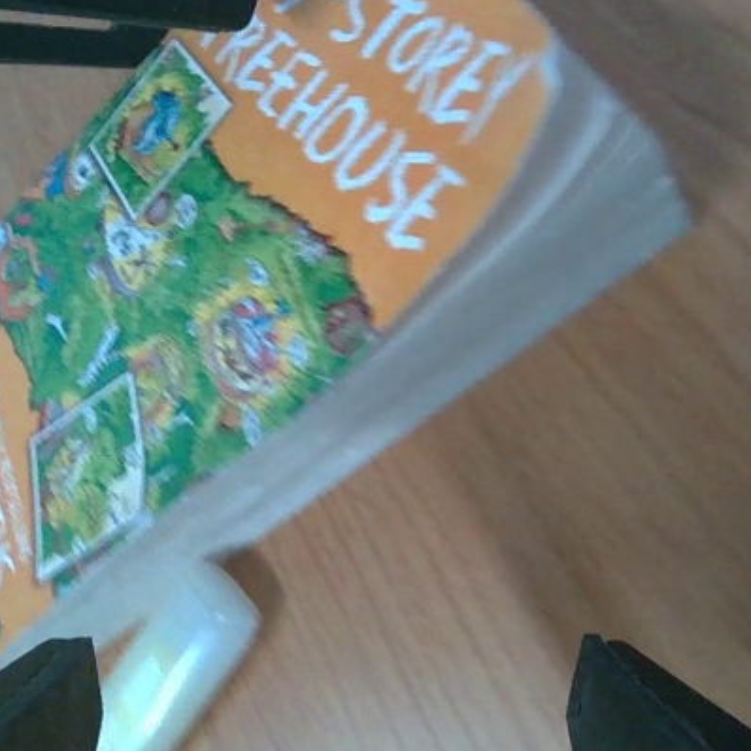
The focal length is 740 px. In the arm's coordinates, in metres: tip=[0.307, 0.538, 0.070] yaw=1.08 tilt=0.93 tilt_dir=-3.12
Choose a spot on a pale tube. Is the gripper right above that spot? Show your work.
Pale tube: at (193, 644)
Where the gripper would land: (488, 676)
Offset right in the picture: about -0.063 m
Offset up in the picture: about 0.006 m
Picture right, in the arm's axes = (cos(yaw), sin(yaw)) = (cos(1.08), sin(1.08)) = (0.471, 0.882)
Picture up, in the arm's axes = (-sin(yaw), cos(yaw)) = (-0.882, 0.471)
Move = offset right * picture right + offset up * picture up = -0.063 * (0.471, 0.882) + 0.006 * (-0.882, 0.471) = (-0.035, -0.053) m
Target = tip + move = (0.307, 0.538) + (-0.035, -0.053) = (0.272, 0.485) m
Distance to move = sqrt((-0.035)^2 + (-0.053)^2) = 0.064 m
Lined up (within 0.02 m)? 0.064 >= 0.02, so no
